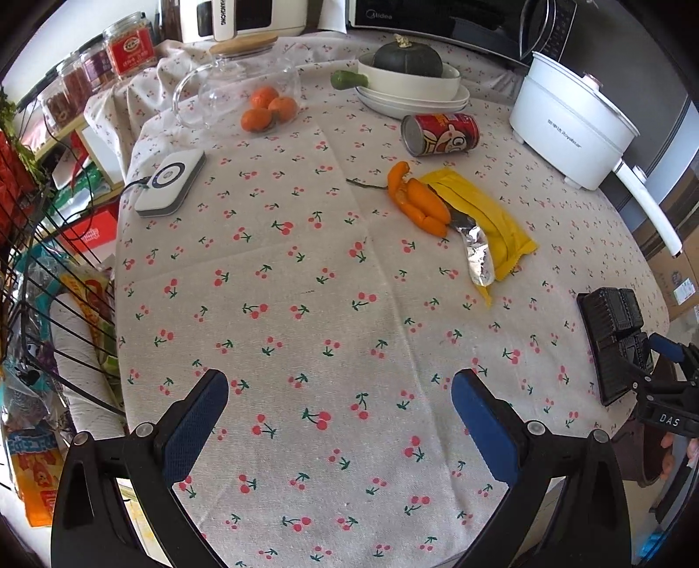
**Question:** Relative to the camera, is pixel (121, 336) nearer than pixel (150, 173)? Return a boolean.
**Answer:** True

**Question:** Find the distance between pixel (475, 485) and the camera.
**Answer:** 13.3 centimetres

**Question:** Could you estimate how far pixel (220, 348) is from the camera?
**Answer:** 17.0 centimetres

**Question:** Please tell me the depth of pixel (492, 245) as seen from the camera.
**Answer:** 20.8 centimetres

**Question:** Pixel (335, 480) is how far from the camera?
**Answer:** 13.7 centimetres

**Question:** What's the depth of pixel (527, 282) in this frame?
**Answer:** 20.8 centimetres

